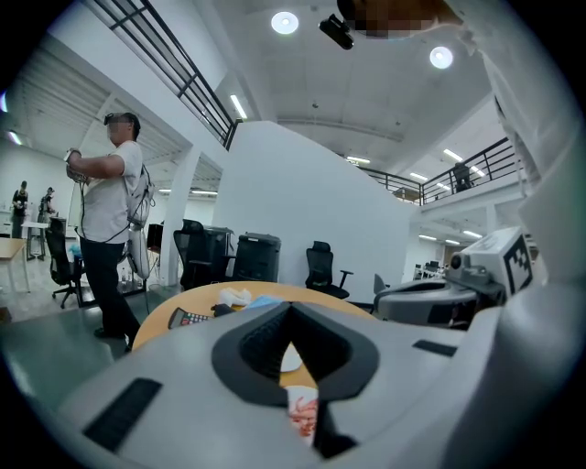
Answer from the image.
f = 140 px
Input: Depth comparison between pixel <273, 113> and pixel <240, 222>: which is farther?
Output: pixel <273, 113>
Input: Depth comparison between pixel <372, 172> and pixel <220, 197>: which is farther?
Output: pixel <372, 172>
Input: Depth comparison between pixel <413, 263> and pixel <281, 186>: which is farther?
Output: pixel <413, 263>
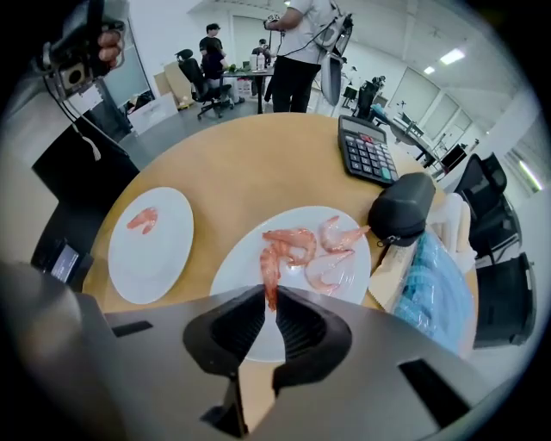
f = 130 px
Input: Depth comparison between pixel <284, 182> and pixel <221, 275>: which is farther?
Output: pixel <284, 182>
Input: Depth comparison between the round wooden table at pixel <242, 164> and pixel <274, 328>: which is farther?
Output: the round wooden table at pixel <242, 164>
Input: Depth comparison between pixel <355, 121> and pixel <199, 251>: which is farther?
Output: pixel <355, 121>
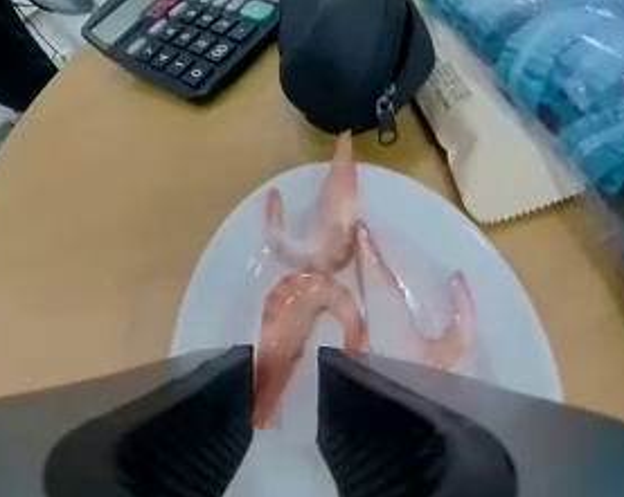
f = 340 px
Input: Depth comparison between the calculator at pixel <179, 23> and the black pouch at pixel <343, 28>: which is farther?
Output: the calculator
